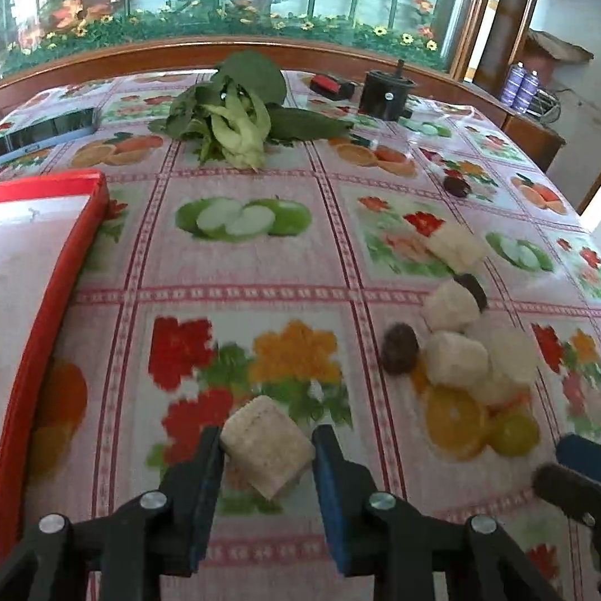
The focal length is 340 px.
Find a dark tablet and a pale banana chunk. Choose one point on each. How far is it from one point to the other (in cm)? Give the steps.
Dark tablet: at (41, 131), depth ≈ 26.5 cm
Pale banana chunk: at (265, 441), depth ≈ 10.3 cm
Gap across the image ≈ 36.8 cm
Depth gap = 26.5 - 10.3 = 16.2 cm
Distance = √(gap across the image² + depth gap²) = √(36.8² + 16.2²) = 40.2 cm
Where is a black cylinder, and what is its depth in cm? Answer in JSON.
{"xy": [386, 92], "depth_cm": 31.8}
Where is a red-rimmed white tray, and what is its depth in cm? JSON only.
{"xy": [46, 320], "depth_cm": 12.9}
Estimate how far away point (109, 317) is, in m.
0.16
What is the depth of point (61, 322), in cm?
15.7
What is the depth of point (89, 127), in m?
0.27
